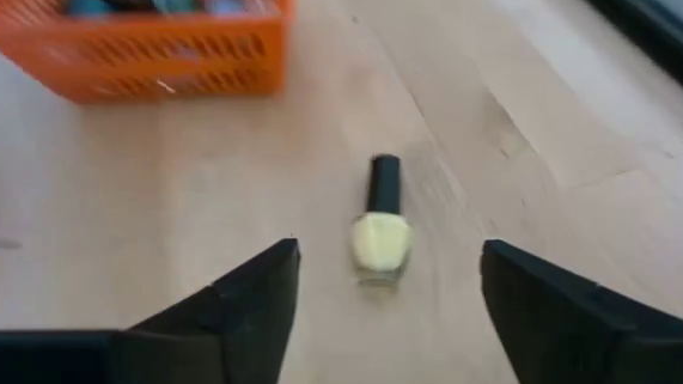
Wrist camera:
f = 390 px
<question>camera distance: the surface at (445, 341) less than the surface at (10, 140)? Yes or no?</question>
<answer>yes</answer>
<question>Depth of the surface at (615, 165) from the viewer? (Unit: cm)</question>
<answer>19.8 centimeters</answer>
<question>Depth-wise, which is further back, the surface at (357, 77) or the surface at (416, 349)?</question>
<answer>the surface at (357, 77)</answer>
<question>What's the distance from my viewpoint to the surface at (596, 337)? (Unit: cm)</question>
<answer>6.2 centimeters</answer>
